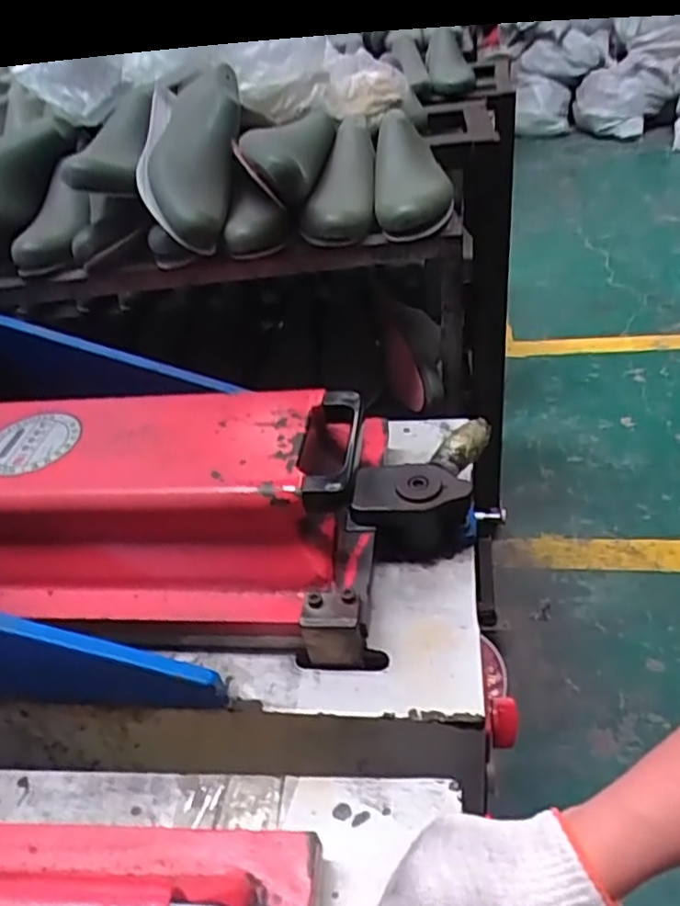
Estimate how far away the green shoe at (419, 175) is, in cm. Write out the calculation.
Edges: (399, 110), (399, 241)
Real size parallel to the image plane ≈ 15.9 cm
Size in the image = 241 − 110 = 131 px
Focal length ≈ 700 px
Distance = focal length × real size / size in the image = 700 × 15.9 / 131 = 85.0 cm
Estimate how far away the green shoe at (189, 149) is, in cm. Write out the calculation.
Edges: (221, 64), (196, 255)
Real size parallel to the image plane ≈ 22.1 cm
Size in the image = √((221 − 196)² + (255 − 64)²) = 193 px
Distance = focal length × real size / size in the image = 700 × 22.1 / 193 = 80.2 cm
